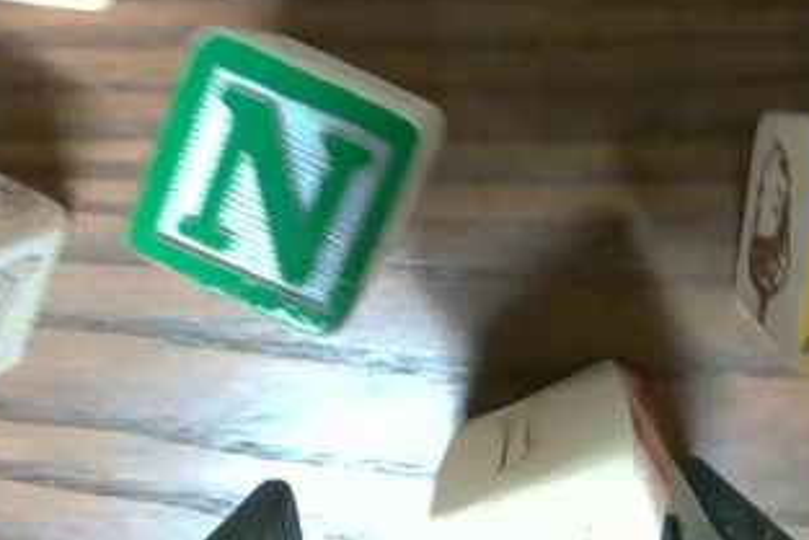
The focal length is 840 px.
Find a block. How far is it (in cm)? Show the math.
Location: (298, 143)
Endpoints: (166, 126), (397, 228)
Span in pixels = √((397 − 166)² + (228 − 126)²) = 253 px
Actual span ≈ 3.0 cm
Distance = focal length × actual span ÷ span in pixels = 840 × 3.0 ÷ 253 = 10.0 cm
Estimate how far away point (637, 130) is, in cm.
12.7
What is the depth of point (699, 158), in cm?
12.7
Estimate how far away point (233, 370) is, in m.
0.139
